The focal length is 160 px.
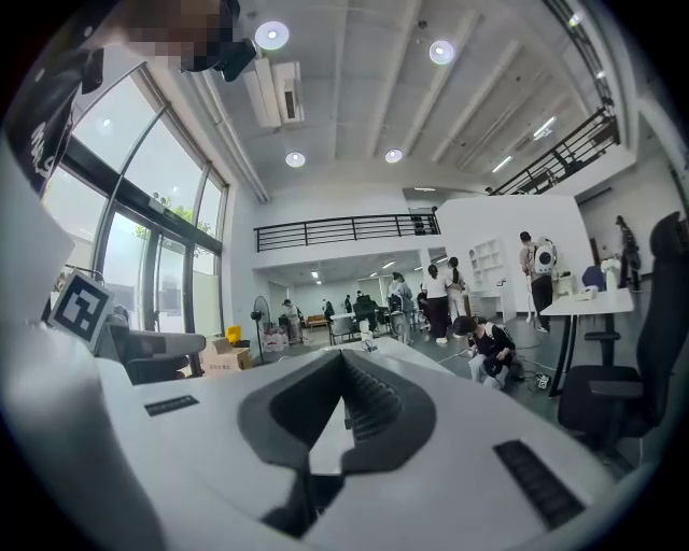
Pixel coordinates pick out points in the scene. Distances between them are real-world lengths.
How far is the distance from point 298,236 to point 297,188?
1710mm

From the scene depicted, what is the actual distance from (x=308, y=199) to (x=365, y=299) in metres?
3.652

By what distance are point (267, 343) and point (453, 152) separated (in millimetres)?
8872

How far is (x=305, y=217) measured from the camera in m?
4.798

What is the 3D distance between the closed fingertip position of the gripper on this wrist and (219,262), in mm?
4077

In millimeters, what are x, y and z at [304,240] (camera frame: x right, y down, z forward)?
(-1251, -911, 4708)

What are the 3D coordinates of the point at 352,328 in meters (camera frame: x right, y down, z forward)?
(0.139, 1.243, 3.367)

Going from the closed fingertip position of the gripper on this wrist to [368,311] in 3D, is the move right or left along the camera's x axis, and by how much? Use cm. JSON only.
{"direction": "right", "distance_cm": 49.5}

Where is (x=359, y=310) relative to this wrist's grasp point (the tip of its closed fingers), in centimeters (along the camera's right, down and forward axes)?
(28.1, 78.4, 326.4)

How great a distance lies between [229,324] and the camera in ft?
9.386

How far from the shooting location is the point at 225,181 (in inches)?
127.16

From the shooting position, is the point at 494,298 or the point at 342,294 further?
the point at 342,294

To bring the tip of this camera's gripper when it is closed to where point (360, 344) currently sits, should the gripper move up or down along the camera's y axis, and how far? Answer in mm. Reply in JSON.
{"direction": "down", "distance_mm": 561}

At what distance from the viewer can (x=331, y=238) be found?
4774 millimetres

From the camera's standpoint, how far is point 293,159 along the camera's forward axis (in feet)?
11.999

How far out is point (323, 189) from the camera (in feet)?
16.407

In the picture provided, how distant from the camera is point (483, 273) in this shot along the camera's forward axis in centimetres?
333.5

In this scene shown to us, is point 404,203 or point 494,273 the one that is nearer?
point 494,273

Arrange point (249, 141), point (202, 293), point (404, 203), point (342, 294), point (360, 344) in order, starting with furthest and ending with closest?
point (342, 294) → point (404, 203) → point (249, 141) → point (202, 293) → point (360, 344)

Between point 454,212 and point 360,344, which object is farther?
point 454,212

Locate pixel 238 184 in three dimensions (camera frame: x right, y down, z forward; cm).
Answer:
(-279.1, -224.6, 346.5)

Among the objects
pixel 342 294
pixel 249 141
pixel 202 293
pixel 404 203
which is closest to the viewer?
pixel 202 293

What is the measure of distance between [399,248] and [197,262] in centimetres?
504.8

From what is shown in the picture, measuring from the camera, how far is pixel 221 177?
10.006ft

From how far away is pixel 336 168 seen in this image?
511.7 centimetres

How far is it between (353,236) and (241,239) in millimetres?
3114

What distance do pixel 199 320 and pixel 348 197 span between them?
5.100 metres
